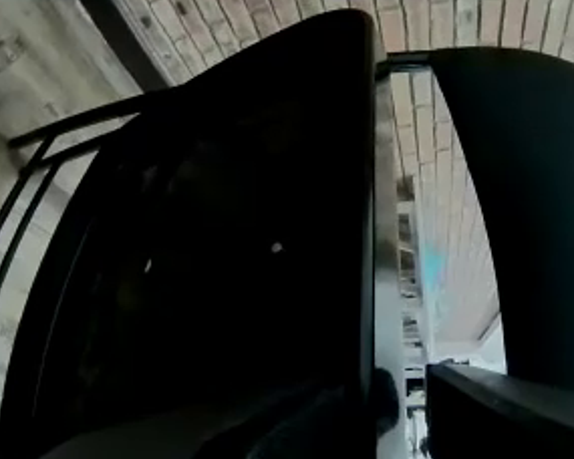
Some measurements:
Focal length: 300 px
Prompt: Which one's nearer, the spot at x=423, y=43 or the spot at x=432, y=170?
Response: spot at x=423, y=43

Prompt: Say the depth of the spot at x=434, y=95. I need it in cm. Roughly is fine. Number only.
Response: 71

Prompt: For this image, determine the depth of the spot at x=295, y=9. I need it in cm. Roughly is fine. Number only.
Response: 61

Prompt: Out of the spot at x=458, y=302 and the spot at x=417, y=29, which is closer in?
Response: spot at x=417, y=29

Prompt: Can you tell how far the spot at x=158, y=57 is from the camera? I need it in cm. Roughly is fine. Number only.
Response: 78

